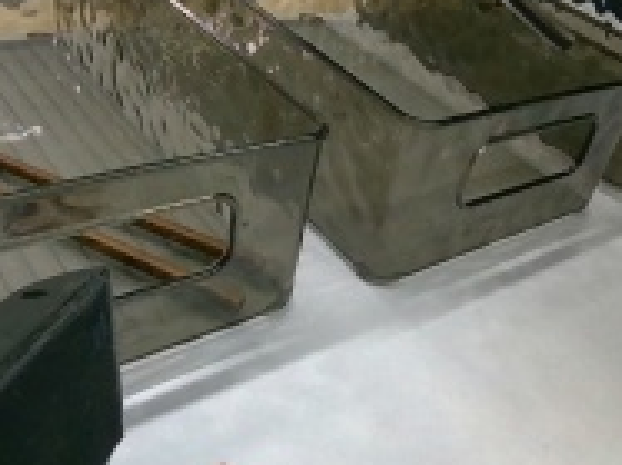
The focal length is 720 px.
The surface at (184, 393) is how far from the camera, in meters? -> About 0.236 m from the camera.
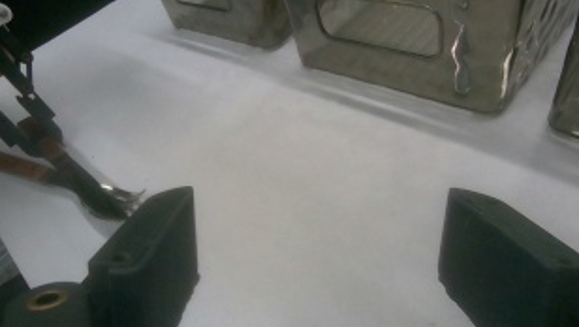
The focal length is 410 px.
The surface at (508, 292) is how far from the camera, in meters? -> About 0.075 m from the camera.
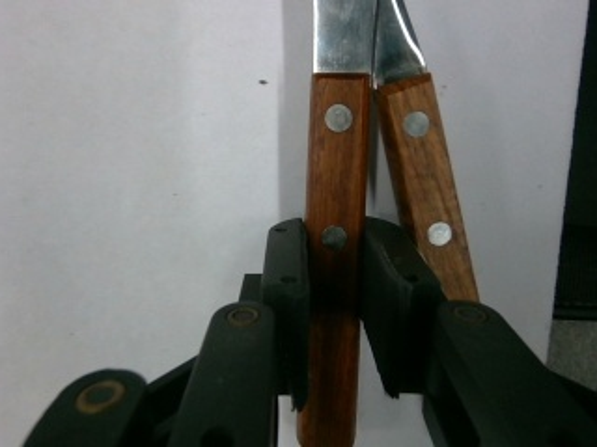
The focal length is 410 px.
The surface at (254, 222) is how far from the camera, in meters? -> About 0.112 m from the camera.
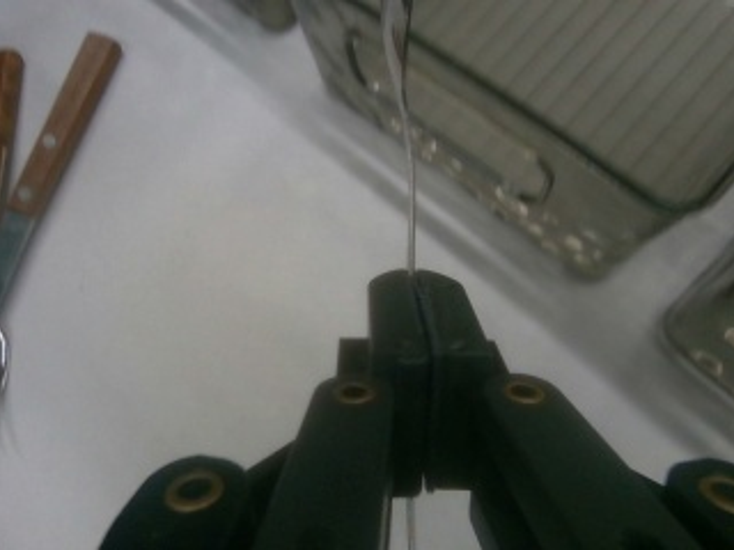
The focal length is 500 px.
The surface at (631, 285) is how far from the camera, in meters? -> About 0.188 m from the camera.
